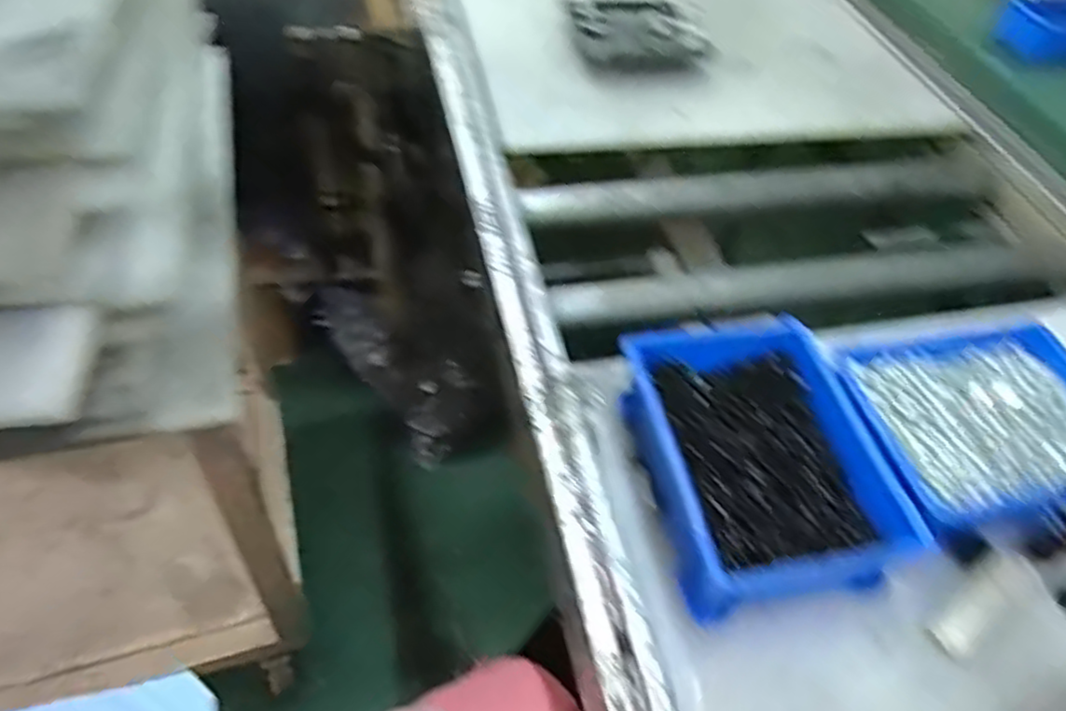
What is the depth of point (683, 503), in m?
0.477
